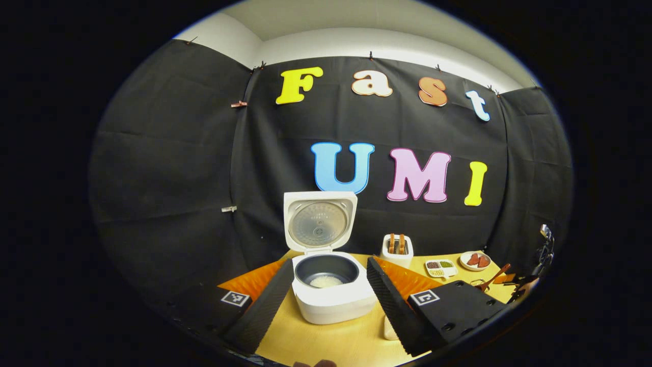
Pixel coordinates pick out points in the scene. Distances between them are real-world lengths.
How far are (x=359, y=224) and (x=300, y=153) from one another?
52.5 centimetres

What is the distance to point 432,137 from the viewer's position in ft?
2.35

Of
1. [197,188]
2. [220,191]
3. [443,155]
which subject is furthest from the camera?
[220,191]

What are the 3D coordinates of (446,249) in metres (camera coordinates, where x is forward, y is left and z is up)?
(0.751, -0.758, -0.448)

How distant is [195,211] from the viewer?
24.79 inches

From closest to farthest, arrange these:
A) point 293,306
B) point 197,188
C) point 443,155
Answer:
1. point 293,306
2. point 197,188
3. point 443,155

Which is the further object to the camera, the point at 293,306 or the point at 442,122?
the point at 442,122

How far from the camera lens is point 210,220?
71.7 cm

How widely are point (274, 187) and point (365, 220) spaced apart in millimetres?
537

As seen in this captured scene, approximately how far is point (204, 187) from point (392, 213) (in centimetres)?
101.4

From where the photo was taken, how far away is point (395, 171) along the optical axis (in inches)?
30.48

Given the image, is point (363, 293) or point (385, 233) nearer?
point (363, 293)

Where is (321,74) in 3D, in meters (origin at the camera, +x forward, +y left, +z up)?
(0.773, 0.031, 0.776)

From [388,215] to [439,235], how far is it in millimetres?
372

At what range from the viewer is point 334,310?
0.855 feet

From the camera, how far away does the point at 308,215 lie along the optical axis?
1.615 ft

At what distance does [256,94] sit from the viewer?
0.85 m

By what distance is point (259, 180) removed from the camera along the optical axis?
35.70 inches

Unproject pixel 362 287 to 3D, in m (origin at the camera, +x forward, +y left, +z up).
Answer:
(0.316, -0.087, -0.273)

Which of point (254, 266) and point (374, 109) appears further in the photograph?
point (254, 266)

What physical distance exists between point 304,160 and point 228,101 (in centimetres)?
67.3

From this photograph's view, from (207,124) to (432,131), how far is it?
1.23 metres

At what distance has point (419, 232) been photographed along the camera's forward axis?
0.78 meters
